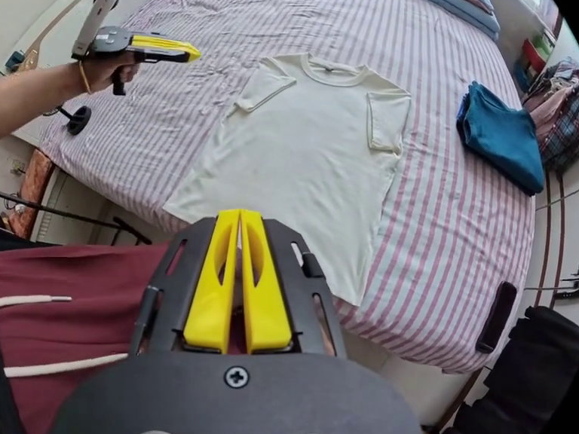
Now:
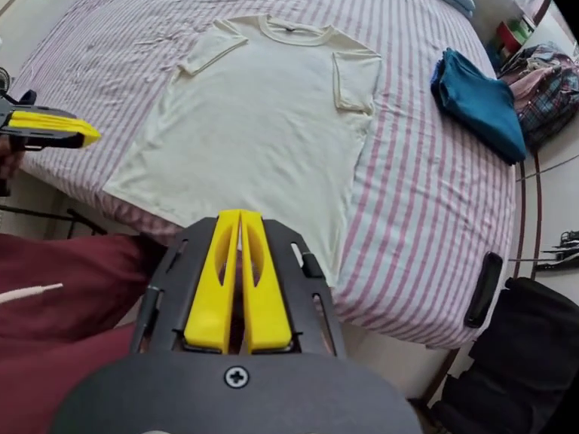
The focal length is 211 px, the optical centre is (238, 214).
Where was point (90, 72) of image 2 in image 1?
[145, 98]
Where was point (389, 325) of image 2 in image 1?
[405, 344]
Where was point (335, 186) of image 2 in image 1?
[364, 219]
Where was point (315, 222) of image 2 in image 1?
[346, 250]
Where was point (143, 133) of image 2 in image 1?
[200, 162]
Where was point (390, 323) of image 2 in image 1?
[405, 343]
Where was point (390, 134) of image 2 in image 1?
[416, 172]
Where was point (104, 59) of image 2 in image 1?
[158, 86]
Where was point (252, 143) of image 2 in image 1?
[296, 178]
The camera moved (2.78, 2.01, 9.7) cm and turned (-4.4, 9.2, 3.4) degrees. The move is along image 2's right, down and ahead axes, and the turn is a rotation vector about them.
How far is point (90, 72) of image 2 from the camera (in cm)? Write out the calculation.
Match in image 1: (145, 98)
Lens distortion: too large to triangulate
Estimated depth ≈ 67.9 cm
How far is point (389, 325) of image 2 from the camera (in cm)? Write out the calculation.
Match in image 1: (405, 344)
Lens distortion: too large to triangulate
Estimated depth ≈ 42.3 cm
